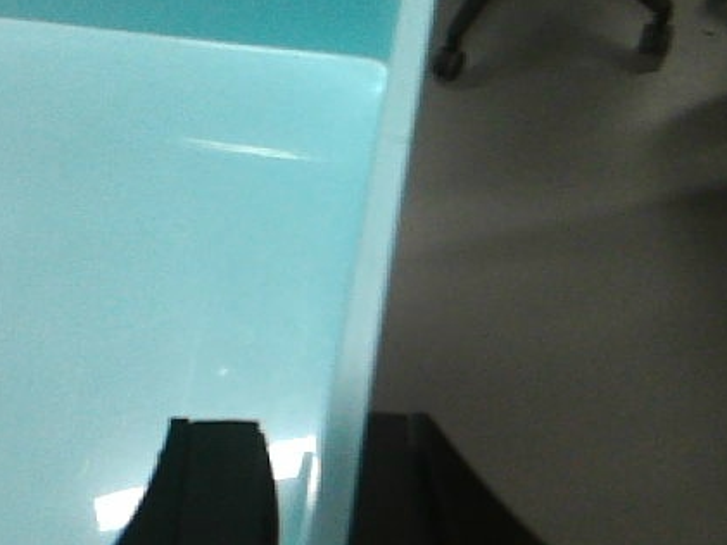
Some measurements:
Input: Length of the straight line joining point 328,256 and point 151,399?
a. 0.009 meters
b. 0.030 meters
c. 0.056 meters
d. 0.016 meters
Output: c. 0.056 meters
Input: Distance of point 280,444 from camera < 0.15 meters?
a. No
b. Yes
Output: a. No
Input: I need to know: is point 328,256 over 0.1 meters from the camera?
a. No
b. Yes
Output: b. Yes
